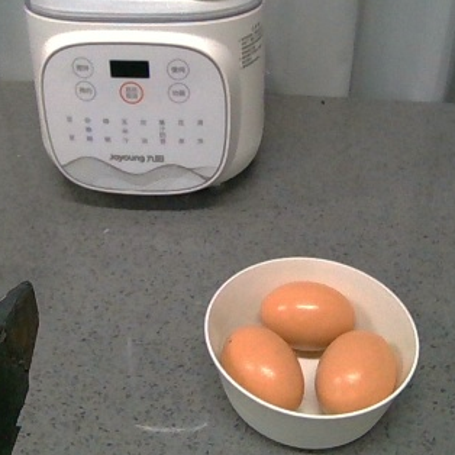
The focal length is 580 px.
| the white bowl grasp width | 119 mm. |
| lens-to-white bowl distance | 290 mm. |
